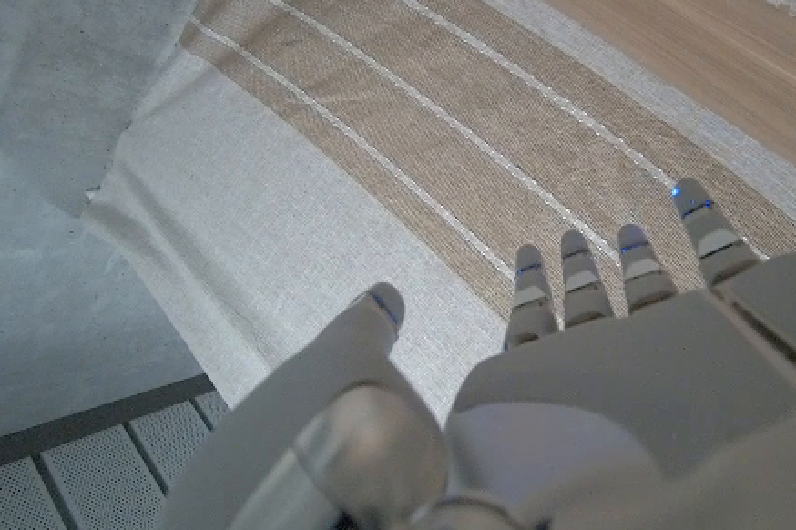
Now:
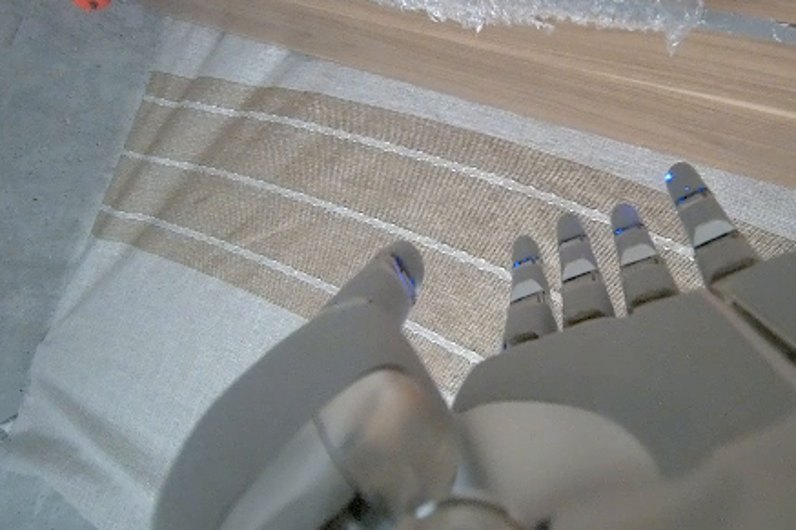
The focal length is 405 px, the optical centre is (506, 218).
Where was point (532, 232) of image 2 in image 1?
[609, 185]
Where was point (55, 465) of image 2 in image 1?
[129, 242]
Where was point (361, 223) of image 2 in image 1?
[439, 118]
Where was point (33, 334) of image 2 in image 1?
[119, 121]
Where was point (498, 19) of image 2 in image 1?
out of view
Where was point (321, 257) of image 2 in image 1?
[394, 139]
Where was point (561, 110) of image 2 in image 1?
[683, 72]
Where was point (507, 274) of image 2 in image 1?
[570, 216]
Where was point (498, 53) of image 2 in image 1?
out of view
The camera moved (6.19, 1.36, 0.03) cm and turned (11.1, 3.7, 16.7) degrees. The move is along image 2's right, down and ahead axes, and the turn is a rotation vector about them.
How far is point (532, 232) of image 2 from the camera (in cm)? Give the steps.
Same point in image 1: (609, 185)
Lens distortion: small
Without the rotation = (609, 185) rotated by (-11.1, -3.7, -16.7) degrees = (579, 238)
Shift in x = 579 - 532 = 47 px
Pixels from centre = 579 - 506 = 73 px
Depth = (focal length · move right - pixels from centre · move ahead) / shift = (405 · 6.19 - 73 · 0.03) / 47 = (2506.95 - 2.19) / 47 = 2504.76 / 47 = 53.3 cm
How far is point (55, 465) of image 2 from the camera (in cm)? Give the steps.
Same point in image 1: (129, 242)
Lens distortion: small, but non-square pixels can throw off triangulation
Depth ≈ 73.7 cm
